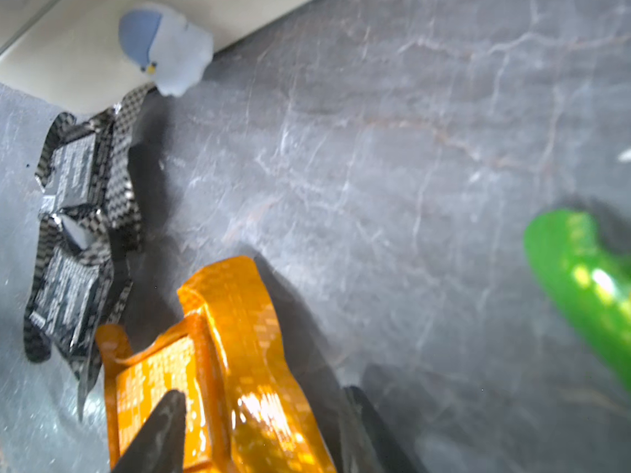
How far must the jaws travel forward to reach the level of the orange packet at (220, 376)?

About 1.0 cm

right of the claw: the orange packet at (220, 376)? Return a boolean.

False

